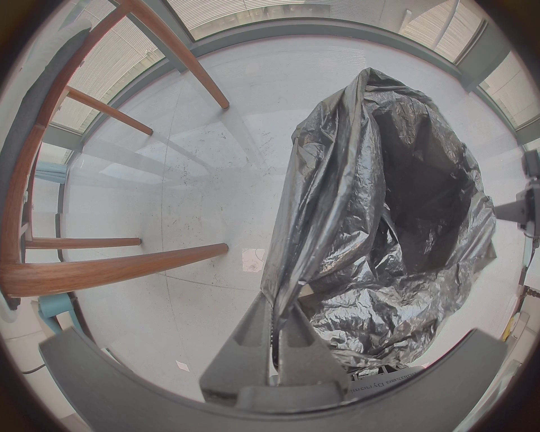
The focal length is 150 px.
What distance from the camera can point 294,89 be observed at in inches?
14.25

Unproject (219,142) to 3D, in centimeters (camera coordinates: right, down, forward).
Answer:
(-15.0, -21.8, 39.0)

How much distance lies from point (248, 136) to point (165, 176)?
30.7 centimetres

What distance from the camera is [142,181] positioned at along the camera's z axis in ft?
1.424

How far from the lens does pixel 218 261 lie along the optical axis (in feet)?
1.271

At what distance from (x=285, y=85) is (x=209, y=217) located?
47.1 centimetres

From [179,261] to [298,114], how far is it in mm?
454

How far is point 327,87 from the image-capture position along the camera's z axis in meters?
0.349

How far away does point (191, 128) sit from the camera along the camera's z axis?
0.405m

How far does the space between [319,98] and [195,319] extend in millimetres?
819

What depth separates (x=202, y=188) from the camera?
394 mm

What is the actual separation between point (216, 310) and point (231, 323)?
62 millimetres

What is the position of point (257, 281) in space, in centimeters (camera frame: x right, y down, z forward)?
(-3.4, 17.4, 37.1)

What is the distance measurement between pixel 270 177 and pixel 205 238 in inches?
9.74

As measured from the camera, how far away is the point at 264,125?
0.373 metres

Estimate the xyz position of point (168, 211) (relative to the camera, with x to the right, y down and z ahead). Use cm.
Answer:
(-32.9, -1.7, 41.3)

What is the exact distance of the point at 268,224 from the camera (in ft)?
1.205

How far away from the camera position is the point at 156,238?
0.423 meters
